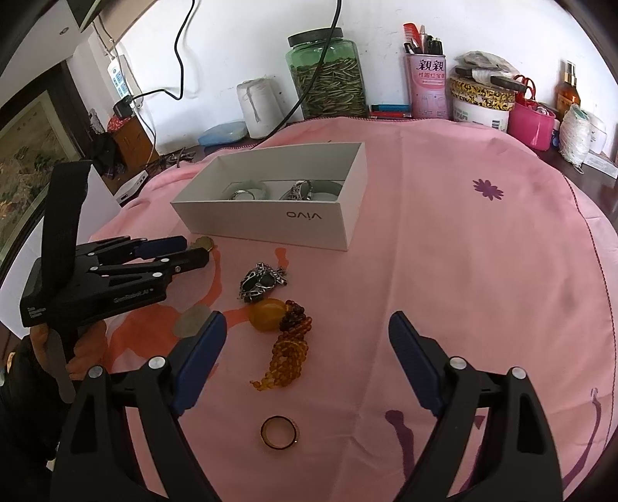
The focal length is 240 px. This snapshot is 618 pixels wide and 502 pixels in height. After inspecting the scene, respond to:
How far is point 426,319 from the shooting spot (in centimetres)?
12.6

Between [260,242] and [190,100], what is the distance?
49.1 centimetres

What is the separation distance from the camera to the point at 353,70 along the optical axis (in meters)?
0.26

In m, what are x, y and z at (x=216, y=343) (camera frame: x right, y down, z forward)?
(-0.038, 0.038, 0.090)

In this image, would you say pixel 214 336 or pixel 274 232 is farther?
pixel 274 232

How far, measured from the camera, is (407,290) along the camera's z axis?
0.14 m

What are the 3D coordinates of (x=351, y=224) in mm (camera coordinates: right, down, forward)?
(34, -22, 177)

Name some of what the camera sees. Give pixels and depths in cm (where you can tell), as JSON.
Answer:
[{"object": "gold ring", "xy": [279, 433]}, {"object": "amber stone", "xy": [267, 315], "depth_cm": 14.4}, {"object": "black cable", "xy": [176, 48]}, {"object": "white box", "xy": [270, 228], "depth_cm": 18.9}, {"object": "amber bead necklace", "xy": [290, 355]}, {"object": "silver-and-black pendant", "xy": [259, 284], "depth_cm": 16.5}]

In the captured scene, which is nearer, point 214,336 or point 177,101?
point 214,336

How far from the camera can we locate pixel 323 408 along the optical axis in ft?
0.36

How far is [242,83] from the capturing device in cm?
34.0

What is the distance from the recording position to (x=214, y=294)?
0.18m

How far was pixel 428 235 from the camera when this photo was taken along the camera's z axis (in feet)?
0.54

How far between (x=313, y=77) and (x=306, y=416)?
1.236 feet

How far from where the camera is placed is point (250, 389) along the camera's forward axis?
4.95 inches

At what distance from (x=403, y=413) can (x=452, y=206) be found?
167mm

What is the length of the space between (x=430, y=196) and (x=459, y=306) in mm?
110

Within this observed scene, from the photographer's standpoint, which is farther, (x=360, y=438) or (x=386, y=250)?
(x=386, y=250)
